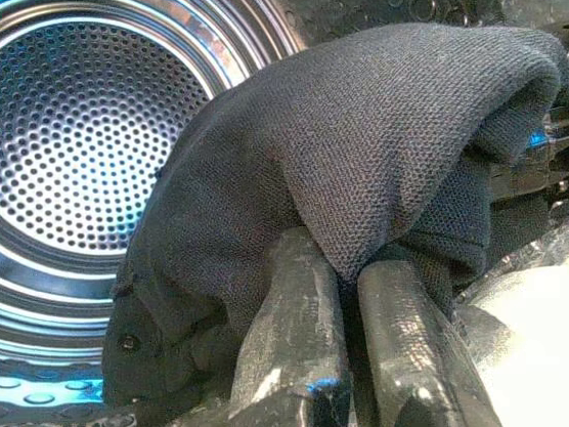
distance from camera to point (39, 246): 532 millimeters
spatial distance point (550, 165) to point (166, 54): 574 millimeters
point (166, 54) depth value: 589 millimeters
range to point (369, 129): 80 millimeters
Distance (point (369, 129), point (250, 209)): 42 millimeters
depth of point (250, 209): 110 millimeters
